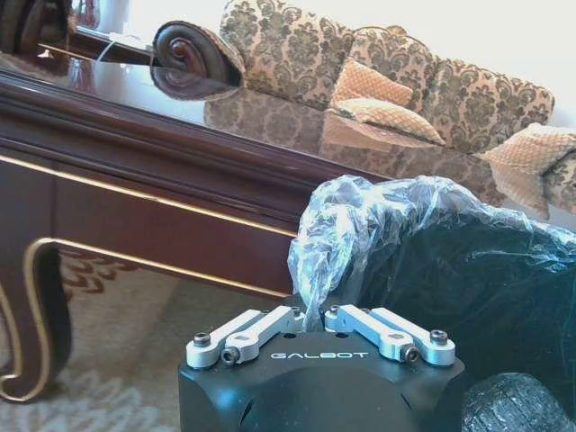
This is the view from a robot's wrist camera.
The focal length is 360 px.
Range to point column 249, row 289?
Point column 249, row 289 sits 47 cm from the camera.
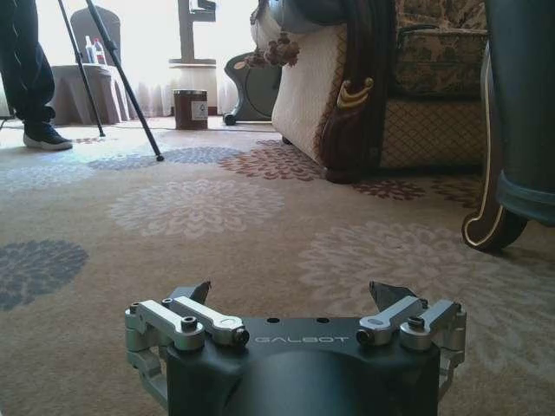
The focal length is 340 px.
Range to point column 415, row 244?
Point column 415, row 244 sits 65 cm from the camera.
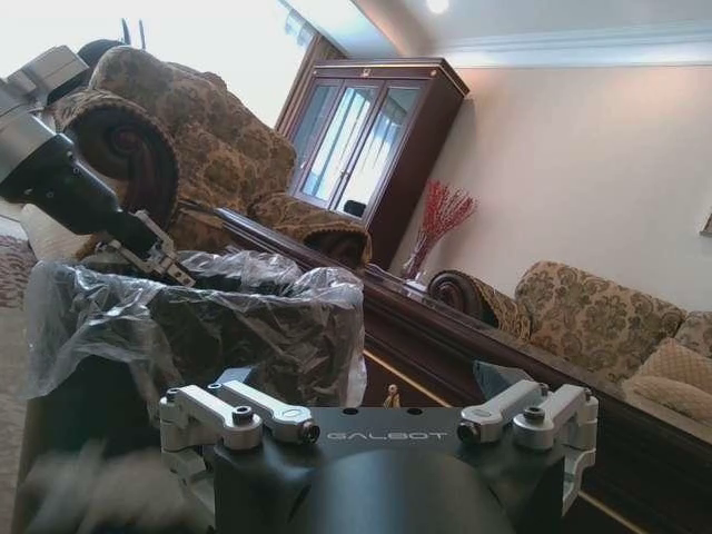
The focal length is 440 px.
Range to point column 533, row 71?
Point column 533, row 71 sits 292 cm from the camera.
